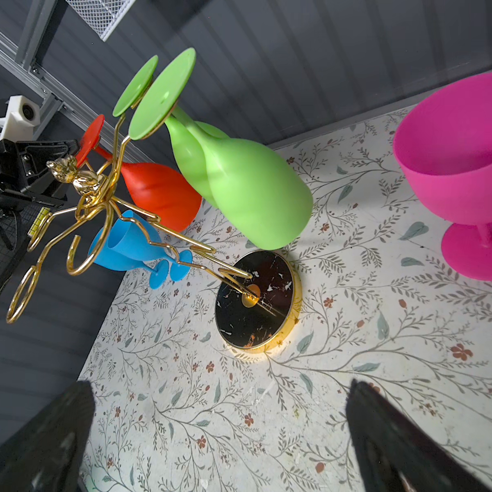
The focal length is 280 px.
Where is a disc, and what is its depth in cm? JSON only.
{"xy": [255, 329], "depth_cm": 40.3}
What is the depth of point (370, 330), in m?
0.32
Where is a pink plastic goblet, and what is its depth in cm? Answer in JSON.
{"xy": [471, 140], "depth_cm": 22.9}
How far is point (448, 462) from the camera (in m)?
0.06
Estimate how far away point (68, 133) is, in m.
0.78
